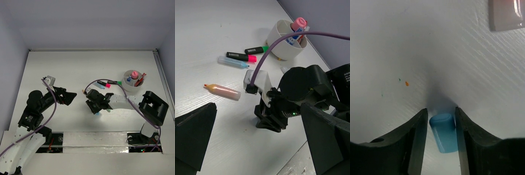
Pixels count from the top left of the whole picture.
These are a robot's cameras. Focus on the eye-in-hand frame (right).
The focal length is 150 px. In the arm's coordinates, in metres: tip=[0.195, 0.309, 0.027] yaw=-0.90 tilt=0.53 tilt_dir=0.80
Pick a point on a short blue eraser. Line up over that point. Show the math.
Short blue eraser: pixel (444, 132)
Where the gripper would land: (441, 111)
Gap right in the picture ~ 0.004 m
Gap up in the picture ~ -0.015 m
Picture right, in the arm's axes = (cos(yaw), sin(yaw)) = (cos(-0.90), sin(-0.90)) = (0.622, -0.783)
Picture up, in the arm's axes = (-sin(yaw), cos(yaw)) = (0.783, 0.622)
Move = gap right * picture right + gap up * picture up = 0.004 * (0.622, -0.783) + (-0.015) * (0.783, 0.622) = (-0.009, -0.012) m
Goal = tip + move = (0.195, 0.309) + (-0.009, -0.012) = (0.186, 0.297) m
Distance to move = sqrt((-0.009)**2 + (-0.012)**2) = 0.015 m
Lined up before the move (within 0.02 m)? 0.015 < 0.02, so yes
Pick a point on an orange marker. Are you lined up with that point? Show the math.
Orange marker: pixel (509, 15)
Where the gripper would land: (441, 111)
Gap right in the picture ~ 0.052 m
Gap up in the picture ~ 0.083 m
Picture right, in the arm's axes = (cos(yaw), sin(yaw)) = (cos(-0.90), sin(-0.90)) = (0.622, -0.783)
Picture up, in the arm's axes = (-sin(yaw), cos(yaw)) = (0.783, 0.622)
Move = gap right * picture right + gap up * picture up = 0.052 * (0.622, -0.783) + 0.083 * (0.783, 0.622) = (0.097, 0.011) m
Goal = tip + move = (0.195, 0.309) + (0.097, 0.011) = (0.292, 0.320) m
Distance to move = sqrt(0.097**2 + 0.011**2) = 0.098 m
Lined up (within 0.02 m)? 0.098 >= 0.02, so no
